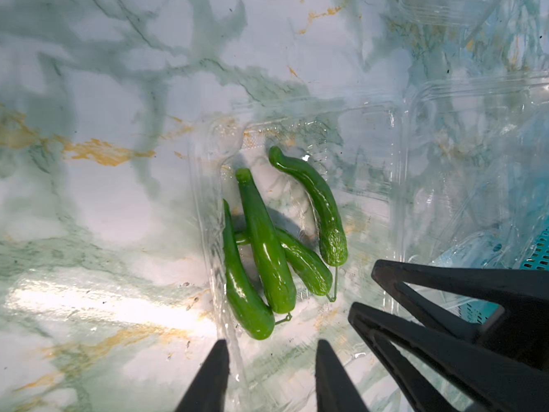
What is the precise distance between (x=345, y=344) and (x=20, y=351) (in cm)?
26.3

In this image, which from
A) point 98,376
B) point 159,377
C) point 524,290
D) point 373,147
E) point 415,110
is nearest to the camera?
point 524,290

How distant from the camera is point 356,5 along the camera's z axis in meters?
0.200

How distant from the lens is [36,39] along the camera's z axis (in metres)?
0.111

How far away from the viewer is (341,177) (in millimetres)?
233

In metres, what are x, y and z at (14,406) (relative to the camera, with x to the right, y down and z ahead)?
(-0.131, 0.094, 0.138)

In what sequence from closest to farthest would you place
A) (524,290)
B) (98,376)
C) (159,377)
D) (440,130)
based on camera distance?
1. (524,290)
2. (98,376)
3. (159,377)
4. (440,130)

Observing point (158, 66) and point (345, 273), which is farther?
point (345, 273)

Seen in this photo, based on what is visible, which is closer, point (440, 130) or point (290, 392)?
point (290, 392)

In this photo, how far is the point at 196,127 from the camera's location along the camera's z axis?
156 millimetres

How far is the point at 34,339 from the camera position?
0.136 metres

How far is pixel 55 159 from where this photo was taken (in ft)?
0.405

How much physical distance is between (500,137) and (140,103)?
463 mm

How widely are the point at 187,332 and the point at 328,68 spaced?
7.79 inches

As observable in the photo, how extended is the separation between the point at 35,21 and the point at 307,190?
0.166m

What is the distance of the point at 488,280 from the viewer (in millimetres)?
135

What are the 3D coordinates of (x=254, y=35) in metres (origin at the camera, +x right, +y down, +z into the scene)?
(-0.012, -0.095, 0.162)

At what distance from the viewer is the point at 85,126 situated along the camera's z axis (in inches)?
5.00

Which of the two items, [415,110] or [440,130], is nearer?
[415,110]

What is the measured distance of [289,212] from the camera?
0.210 metres

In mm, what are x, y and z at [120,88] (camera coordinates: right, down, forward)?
(-75, -54, 131)

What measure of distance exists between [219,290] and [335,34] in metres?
0.186

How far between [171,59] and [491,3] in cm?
35.8
